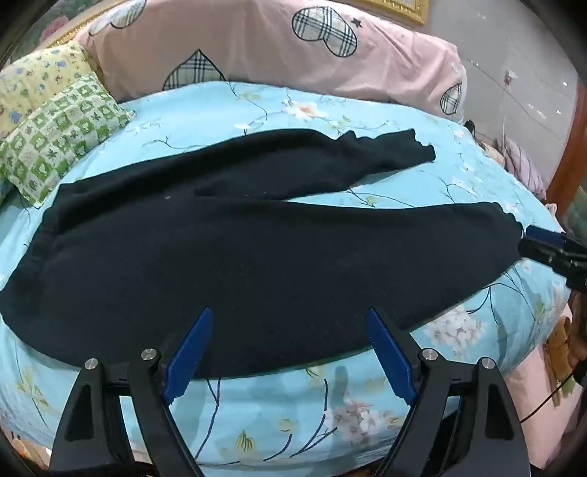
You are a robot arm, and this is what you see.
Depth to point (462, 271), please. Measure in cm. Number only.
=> 17.6
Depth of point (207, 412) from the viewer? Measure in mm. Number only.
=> 106
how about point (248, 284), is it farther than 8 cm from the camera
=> Yes.
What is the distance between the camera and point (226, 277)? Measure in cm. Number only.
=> 16.5
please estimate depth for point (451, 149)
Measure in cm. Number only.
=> 41.0
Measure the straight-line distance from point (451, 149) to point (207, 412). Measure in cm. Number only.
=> 63.9
